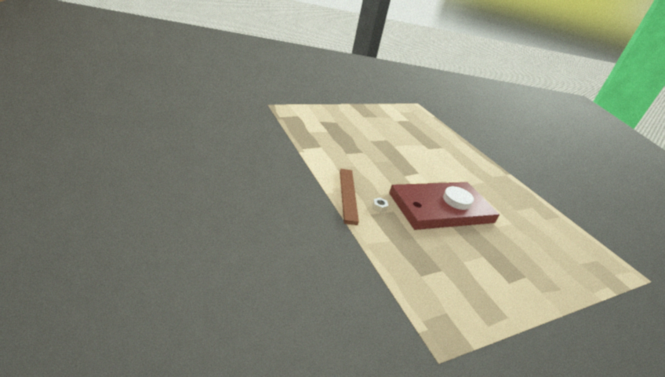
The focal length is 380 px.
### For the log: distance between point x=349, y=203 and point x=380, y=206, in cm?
3

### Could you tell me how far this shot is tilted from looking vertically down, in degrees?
56

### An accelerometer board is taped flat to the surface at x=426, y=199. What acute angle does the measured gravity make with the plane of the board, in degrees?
90

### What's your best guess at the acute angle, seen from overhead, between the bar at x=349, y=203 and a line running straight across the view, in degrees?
88

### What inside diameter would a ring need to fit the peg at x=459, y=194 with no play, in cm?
3

